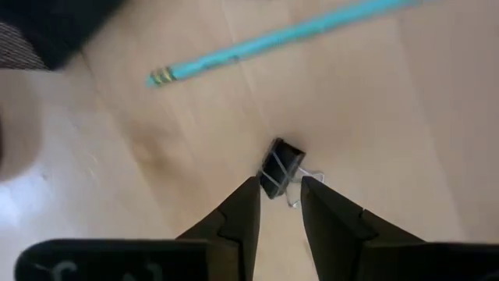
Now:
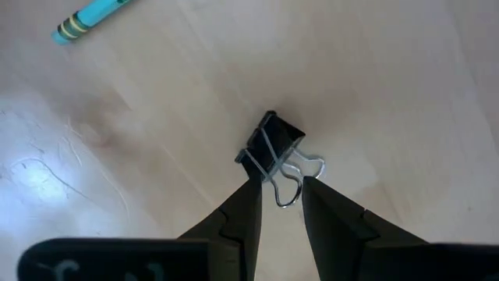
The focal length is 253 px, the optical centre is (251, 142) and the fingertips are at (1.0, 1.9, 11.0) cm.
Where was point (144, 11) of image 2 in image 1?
[221, 74]
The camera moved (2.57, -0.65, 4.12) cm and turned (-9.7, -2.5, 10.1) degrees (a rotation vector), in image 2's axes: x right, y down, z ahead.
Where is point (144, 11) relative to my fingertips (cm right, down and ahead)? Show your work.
Same point in image 1: (221, 74)
Lens distortion: small
Corrected for the turn = (221, 74) rotated by (9.7, 2.5, -10.1) degrees = (215, 32)
Shift in x = 215 - 144 = 71 px
Pixels from centre = 215 - 251 = -36 px
Depth = (focal length × move right - pixels from centre × move ahead) / shift = (253 × 2.57 - (-36) × 4.12) / 71 = (650.21 - (-148.32)) / 71 = 798.53 / 71 = 11.2 cm
Right of the camera = (x - centre x) × depth / focal length = (144 - 251) × 11.2 / 253 = -4.7 cm
Down from the camera = (y - centre y) × depth / focal length = (11 - 142) × 11.2 / 253 = -5.8 cm
Offset = (right, down, depth) - fingertips = (-4.7, -5.8, 11.2) - (1.0, 1.9, 11.0) = (-5.7, -7.7, 0.2) cm
Between the fingers? no
